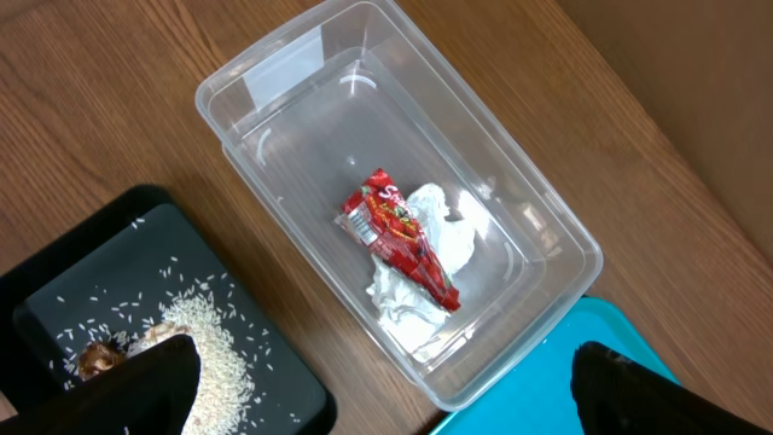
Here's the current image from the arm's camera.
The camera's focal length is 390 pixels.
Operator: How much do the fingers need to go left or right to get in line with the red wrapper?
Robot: 5 mm left
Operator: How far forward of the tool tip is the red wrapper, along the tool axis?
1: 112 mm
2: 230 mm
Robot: 2
